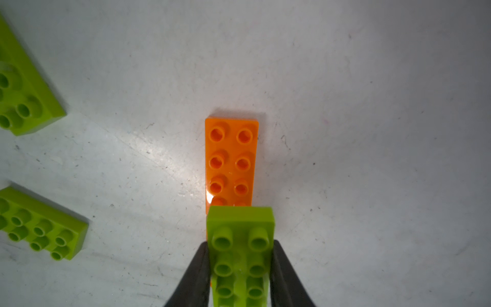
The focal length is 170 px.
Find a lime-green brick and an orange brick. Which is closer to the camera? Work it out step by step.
Lime-green brick: pixel (239, 227), depth ≈ 7.9 cm
Orange brick: pixel (231, 136), depth ≈ 10.3 cm
Comparison: 7.9 < 10.3
Closer: lime-green brick
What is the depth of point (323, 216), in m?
0.131
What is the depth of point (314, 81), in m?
0.102
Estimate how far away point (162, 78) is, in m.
0.103
